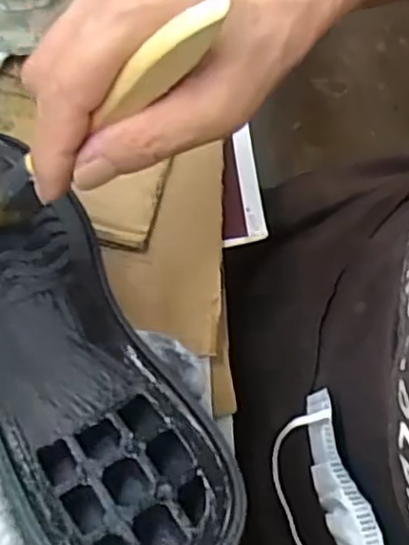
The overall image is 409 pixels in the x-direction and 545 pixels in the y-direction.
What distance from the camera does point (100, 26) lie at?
0.688 ft

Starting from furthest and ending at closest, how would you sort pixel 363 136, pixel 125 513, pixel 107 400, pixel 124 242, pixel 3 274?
pixel 363 136 > pixel 124 242 > pixel 3 274 > pixel 107 400 > pixel 125 513

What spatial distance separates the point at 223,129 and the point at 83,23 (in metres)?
0.06

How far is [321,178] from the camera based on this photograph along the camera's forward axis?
521mm

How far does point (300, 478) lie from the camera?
1.174 ft

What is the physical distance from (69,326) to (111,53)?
99 millimetres

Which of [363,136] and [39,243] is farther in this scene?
[363,136]

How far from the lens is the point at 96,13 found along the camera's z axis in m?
0.21

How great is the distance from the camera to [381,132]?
4.445 feet

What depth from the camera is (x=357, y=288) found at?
36.8 centimetres

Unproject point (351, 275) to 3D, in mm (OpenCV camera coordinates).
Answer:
(79, 0, 376)

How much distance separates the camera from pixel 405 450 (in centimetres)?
23.5

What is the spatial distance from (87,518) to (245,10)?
164 mm

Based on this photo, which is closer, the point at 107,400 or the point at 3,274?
the point at 107,400

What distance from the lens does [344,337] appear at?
0.36 metres

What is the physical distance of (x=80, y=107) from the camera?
21.8 cm

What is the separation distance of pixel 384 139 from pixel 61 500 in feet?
4.18

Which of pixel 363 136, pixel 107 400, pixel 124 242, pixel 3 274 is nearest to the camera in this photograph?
pixel 107 400

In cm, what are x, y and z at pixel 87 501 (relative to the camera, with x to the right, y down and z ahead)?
(-3.3, 6.4, 20.4)

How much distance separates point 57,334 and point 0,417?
0.04m

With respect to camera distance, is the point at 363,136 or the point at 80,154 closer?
the point at 80,154

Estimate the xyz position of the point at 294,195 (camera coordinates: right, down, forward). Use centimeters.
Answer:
(6.6, -5.8, 50.5)

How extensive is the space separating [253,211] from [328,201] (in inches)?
4.10
